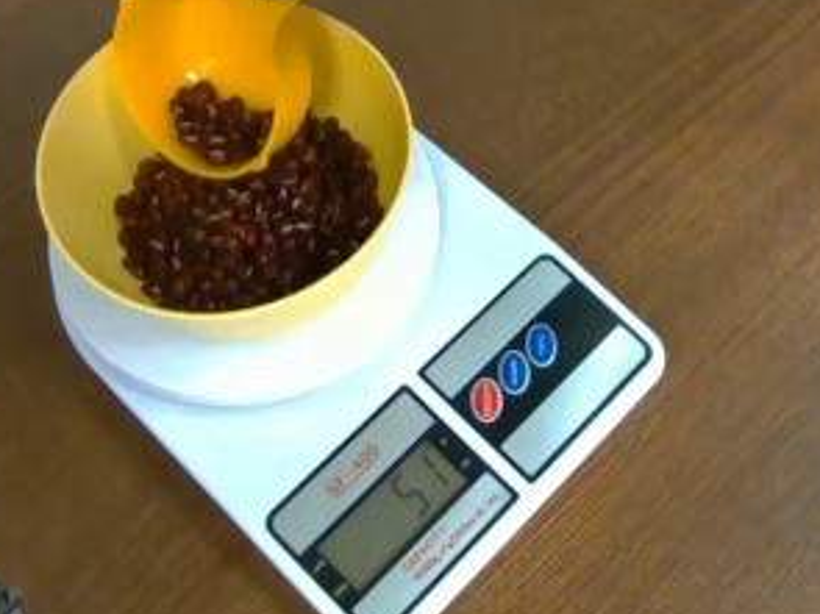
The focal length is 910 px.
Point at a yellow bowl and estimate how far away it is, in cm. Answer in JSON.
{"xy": [95, 145], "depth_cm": 30.9}
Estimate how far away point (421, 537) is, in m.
0.30
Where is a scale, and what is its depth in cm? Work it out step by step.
Pixel: (379, 432)
Edge pixels: (196, 478), (485, 190)
Span in the image = sqrt((485 - 196)**2 + (478 - 190)**2) = 408 px
Physical span ~ 15.0 cm
Distance = focal length * physical span / span in the image = 910 * 15.0 / 408 = 33.5 cm
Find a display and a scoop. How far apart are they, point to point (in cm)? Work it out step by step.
Display: at (423, 484), depth ~ 30.9 cm
Scoop: at (201, 23), depth ~ 29.2 cm
Gap in the image plane ~ 16.8 cm
Depth gap = 30.9 - 29.2 = 1.7 cm
Distance = sqrt(gap in the image plane**2 + depth gap**2) = sqrt(16.8**2 + 1.7**2) = 16.9 cm
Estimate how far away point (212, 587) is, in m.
0.31
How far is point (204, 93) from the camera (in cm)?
30.3
